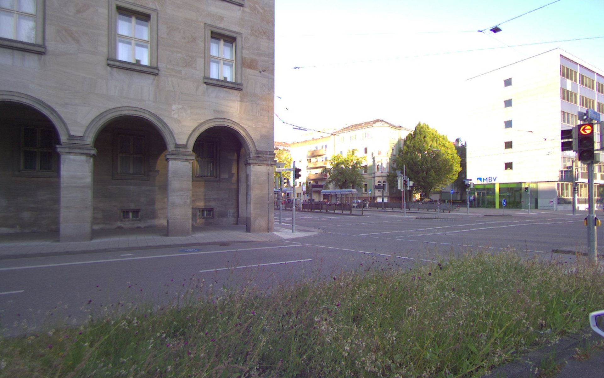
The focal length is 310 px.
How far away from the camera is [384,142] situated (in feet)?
210

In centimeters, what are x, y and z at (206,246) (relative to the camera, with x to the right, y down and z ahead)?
(-350, 188, 1106)

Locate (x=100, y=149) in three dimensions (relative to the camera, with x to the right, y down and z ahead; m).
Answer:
(-9.64, -1.91, 14.66)

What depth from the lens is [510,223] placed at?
17.9 metres

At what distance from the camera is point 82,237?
1145 centimetres

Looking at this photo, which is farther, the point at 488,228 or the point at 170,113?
the point at 488,228

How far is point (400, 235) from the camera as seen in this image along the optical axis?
13875 millimetres

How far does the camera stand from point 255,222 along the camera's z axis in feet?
48.9

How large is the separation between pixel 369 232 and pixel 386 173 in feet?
155

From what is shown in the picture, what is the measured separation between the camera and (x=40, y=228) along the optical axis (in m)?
13.5

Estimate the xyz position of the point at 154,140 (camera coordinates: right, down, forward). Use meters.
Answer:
(-7.65, -2.50, 15.83)

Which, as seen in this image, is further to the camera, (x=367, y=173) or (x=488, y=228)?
(x=367, y=173)

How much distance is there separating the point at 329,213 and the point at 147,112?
2063 cm

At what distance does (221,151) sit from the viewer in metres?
17.6

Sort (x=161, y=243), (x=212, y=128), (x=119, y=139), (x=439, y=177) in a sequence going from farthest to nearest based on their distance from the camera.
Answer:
(x=439, y=177)
(x=212, y=128)
(x=119, y=139)
(x=161, y=243)

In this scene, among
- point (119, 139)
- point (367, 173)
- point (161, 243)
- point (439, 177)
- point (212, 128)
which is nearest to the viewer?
point (161, 243)

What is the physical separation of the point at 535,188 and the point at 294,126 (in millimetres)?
40120

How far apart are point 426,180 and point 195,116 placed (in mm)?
51079

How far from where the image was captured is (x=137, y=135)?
15680mm

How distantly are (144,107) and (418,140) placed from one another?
5153cm

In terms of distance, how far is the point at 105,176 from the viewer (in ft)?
48.4

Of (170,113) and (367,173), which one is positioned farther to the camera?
(367,173)

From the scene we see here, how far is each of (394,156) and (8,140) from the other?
62.4 meters
